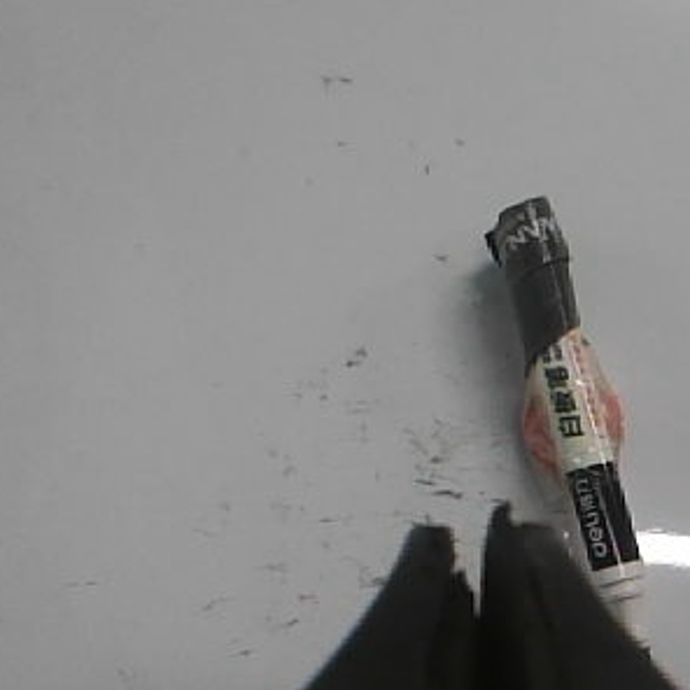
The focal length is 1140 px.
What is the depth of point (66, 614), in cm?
33.2
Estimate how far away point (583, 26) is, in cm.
37.3
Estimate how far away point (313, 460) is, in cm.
34.2
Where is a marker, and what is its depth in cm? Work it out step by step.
Position in the image: (572, 409)
Edges: (522, 432), (621, 413)
Apparent size = √((621 − 522)² + (432 − 413)²) = 101 px
Actual size ≈ 2.9 cm
Distance from the camera = focal length × actual size ÷ apparent size = 1140 × 2.9 ÷ 101 = 32.7 cm
